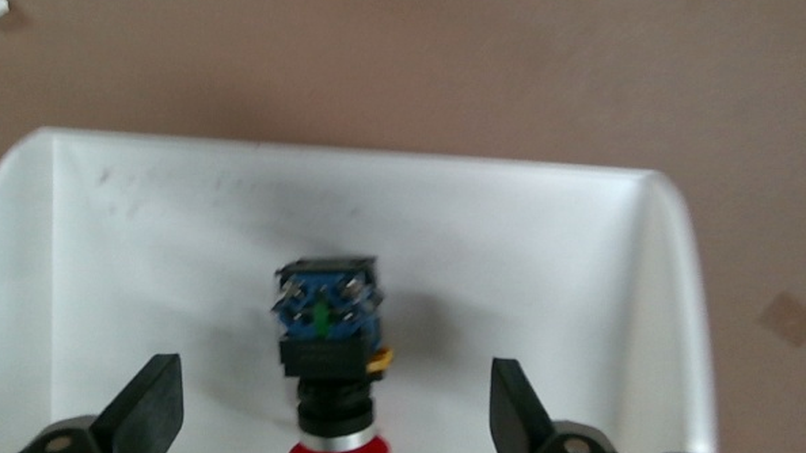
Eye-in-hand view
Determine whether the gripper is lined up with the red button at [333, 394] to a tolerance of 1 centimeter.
No
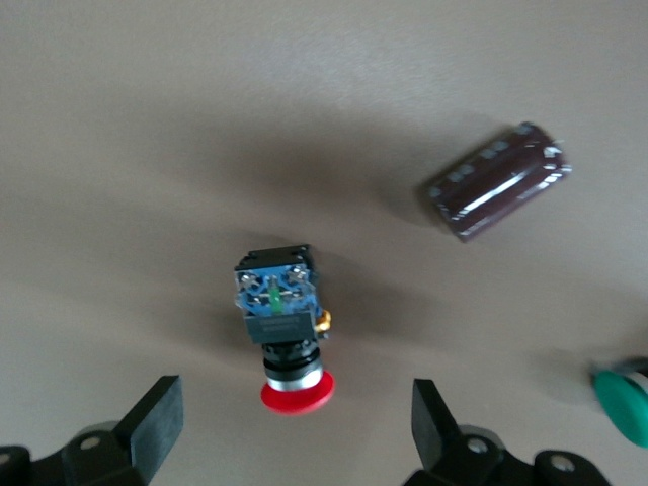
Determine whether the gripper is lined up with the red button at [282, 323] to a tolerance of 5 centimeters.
Yes
